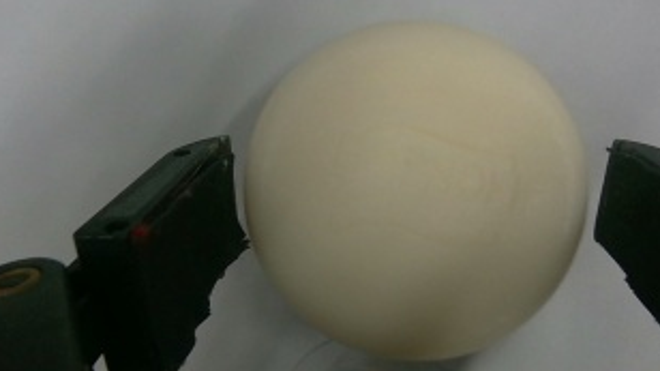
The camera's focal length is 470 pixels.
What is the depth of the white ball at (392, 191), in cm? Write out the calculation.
Actual size ≈ 5.5 cm
Edges: (247, 191), (583, 191)
Size in the image = 583 - 247 = 336 px
Distance from the camera = focal length × actual size / size in the image = 470 × 5.5 / 336 = 7.7 cm
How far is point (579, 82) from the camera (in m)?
0.119
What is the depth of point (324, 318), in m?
0.075
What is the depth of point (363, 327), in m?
0.074
